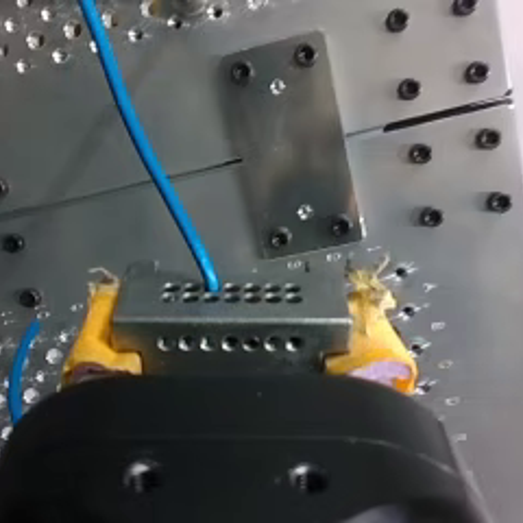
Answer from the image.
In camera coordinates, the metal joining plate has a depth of 13 inches.
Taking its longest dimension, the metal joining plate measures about 4 inches.
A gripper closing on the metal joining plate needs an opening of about 2 inches.
